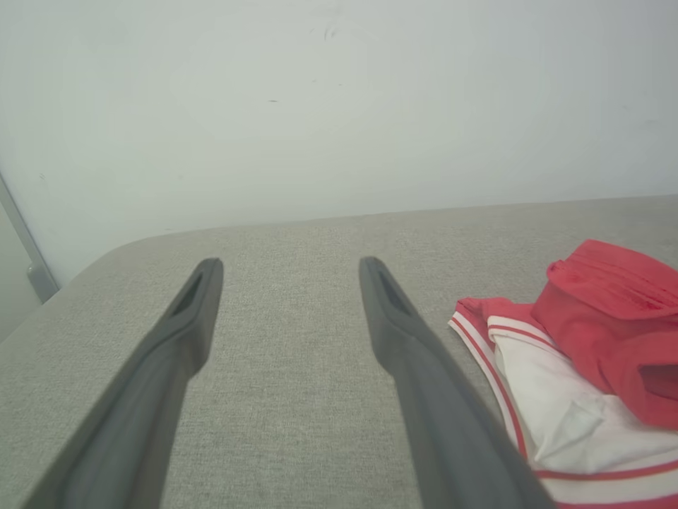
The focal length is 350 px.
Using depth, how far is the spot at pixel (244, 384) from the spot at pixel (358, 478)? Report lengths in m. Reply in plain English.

I get 0.104m.

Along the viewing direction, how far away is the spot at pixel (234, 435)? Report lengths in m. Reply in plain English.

Close to 0.227m.

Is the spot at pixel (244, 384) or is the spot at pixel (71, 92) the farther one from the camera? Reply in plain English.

The spot at pixel (71, 92), I'd say.

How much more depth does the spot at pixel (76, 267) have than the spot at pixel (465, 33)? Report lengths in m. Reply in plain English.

Looks like 0.224m.

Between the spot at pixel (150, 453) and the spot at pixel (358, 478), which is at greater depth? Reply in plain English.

The spot at pixel (358, 478), by depth.

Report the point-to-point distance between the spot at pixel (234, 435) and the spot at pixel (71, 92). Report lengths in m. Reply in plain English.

About 0.692m.

